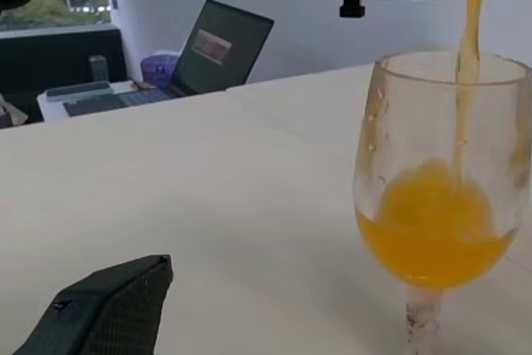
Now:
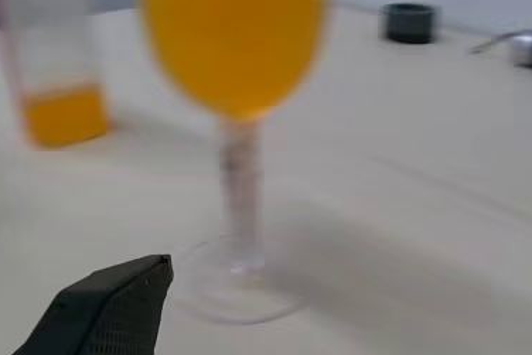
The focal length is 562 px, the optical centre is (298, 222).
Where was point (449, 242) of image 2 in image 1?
out of view
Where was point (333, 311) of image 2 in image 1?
out of view
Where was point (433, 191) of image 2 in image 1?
out of view
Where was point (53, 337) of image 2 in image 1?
on the gripper
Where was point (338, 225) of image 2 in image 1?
out of view
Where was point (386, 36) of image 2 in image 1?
out of view
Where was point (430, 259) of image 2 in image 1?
out of view
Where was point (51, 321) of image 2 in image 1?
on the gripper
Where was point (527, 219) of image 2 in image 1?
out of view
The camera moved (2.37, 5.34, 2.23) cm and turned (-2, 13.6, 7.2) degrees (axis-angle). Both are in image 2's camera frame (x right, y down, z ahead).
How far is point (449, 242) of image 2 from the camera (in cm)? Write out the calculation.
Match in image 1: out of view, so can't triangulate
Depth ≈ 29.6 cm
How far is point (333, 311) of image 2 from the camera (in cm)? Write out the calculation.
Match in image 1: out of view, so can't triangulate
Depth ≈ 25.0 cm
